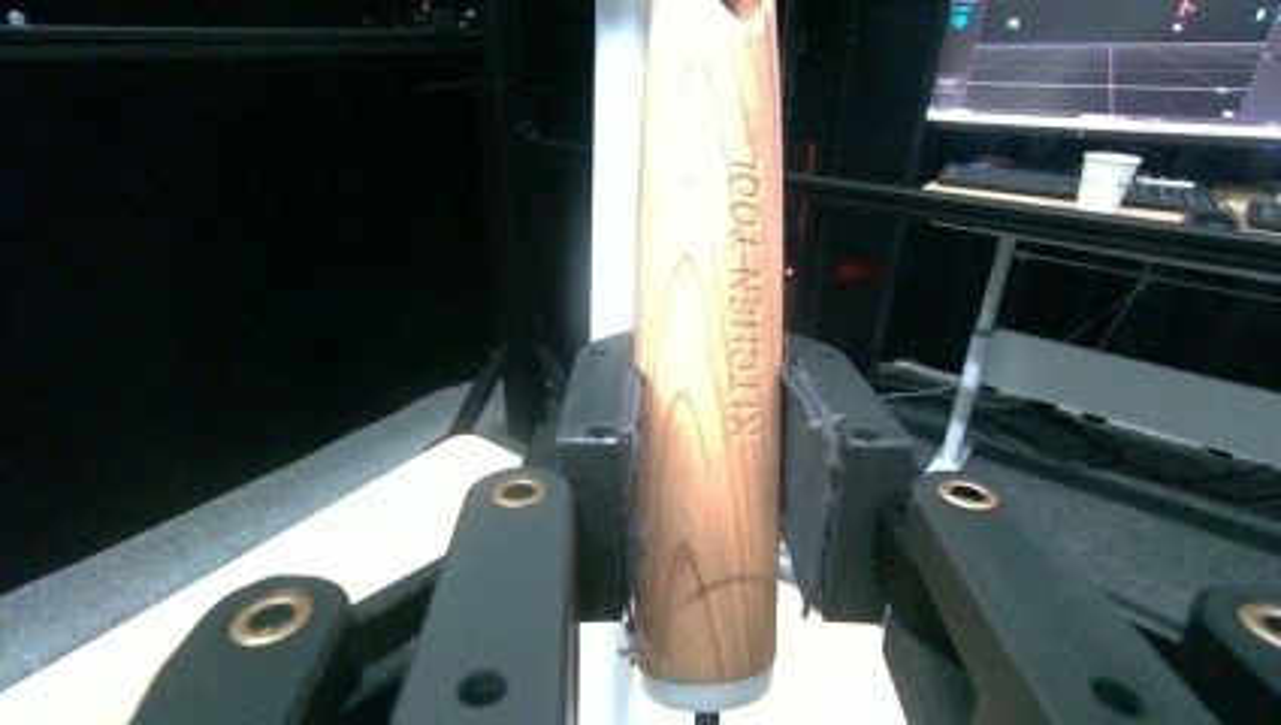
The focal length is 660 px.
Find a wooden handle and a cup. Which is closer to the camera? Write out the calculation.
Wooden handle: pixel (708, 264), depth ≈ 9.2 cm
Cup: pixel (1110, 167), depth ≈ 100.6 cm
Depths: 9.2 < 100.6
Closer: wooden handle
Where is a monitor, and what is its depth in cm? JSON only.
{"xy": [1086, 67], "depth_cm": 121.3}
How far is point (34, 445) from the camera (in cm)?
107.6
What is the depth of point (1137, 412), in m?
1.410
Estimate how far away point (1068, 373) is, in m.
1.466
